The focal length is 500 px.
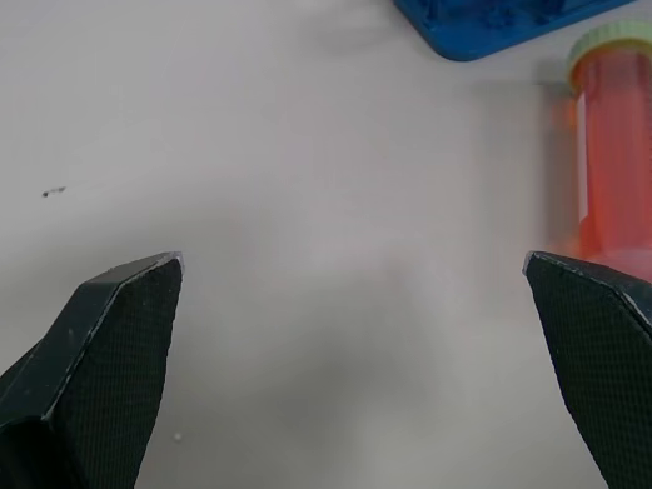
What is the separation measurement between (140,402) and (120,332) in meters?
0.01

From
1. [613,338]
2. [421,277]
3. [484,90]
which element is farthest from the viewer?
[484,90]

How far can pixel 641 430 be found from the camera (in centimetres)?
6.9

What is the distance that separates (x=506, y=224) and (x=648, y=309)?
0.360ft

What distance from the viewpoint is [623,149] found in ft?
0.54

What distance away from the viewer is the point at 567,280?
8.7 centimetres

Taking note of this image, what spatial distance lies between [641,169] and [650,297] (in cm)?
10.7

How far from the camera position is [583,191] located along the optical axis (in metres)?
0.17

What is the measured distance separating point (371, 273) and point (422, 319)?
0.90 inches

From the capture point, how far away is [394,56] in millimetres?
230

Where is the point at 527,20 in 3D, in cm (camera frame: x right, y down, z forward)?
(9.2, -10.2, 22.6)

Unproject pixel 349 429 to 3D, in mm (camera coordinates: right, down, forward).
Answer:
(6, 50, 135)

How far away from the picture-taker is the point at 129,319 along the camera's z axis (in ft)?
0.24

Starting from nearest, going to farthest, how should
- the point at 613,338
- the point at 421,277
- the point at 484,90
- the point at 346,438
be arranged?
the point at 613,338, the point at 346,438, the point at 421,277, the point at 484,90

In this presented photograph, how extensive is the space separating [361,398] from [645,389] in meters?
0.08

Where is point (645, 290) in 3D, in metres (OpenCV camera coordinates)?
(0.046, 0.007, 0.073)

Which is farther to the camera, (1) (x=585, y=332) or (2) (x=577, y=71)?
(2) (x=577, y=71)

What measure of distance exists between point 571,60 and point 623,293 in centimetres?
16.0

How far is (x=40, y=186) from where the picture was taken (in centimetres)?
20.6

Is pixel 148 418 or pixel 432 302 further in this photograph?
pixel 432 302

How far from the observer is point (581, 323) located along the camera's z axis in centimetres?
8.3

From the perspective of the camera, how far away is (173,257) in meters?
0.10
